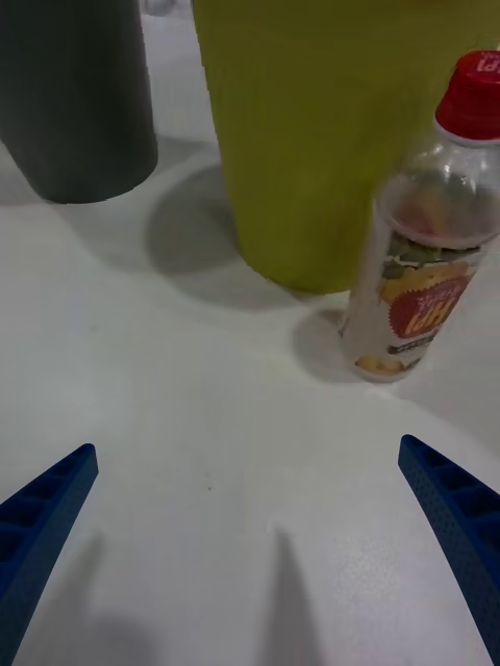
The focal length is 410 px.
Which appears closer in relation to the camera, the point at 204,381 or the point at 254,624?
the point at 254,624

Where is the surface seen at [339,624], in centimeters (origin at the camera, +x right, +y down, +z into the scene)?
(5.1, 15.9, 22.2)

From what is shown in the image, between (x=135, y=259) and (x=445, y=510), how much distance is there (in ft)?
1.156

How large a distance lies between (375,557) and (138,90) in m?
0.448

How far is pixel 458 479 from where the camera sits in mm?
114

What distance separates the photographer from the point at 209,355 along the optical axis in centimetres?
33.1

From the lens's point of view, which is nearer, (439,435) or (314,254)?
(439,435)

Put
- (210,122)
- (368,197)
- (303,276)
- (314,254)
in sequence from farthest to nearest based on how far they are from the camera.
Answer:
(210,122), (303,276), (314,254), (368,197)

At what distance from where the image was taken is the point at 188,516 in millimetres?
257

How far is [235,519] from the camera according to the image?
0.256m

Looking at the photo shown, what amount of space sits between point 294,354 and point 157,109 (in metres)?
0.432

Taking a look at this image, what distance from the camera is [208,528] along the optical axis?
253 millimetres

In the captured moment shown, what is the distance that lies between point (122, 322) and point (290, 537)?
0.710 ft

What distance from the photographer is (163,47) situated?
67.9 centimetres

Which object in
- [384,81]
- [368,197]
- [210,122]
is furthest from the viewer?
[210,122]

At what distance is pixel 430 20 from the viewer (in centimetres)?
17.9

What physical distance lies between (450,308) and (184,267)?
0.766ft

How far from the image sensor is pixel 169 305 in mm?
363

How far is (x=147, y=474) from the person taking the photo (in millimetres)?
274

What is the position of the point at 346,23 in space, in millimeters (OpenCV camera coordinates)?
(45, -141, 181)

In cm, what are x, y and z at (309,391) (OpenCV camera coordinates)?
(4.8, 4.2, 31.0)

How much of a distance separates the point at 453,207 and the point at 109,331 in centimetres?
27.1

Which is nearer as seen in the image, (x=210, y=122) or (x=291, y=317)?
(x=291, y=317)
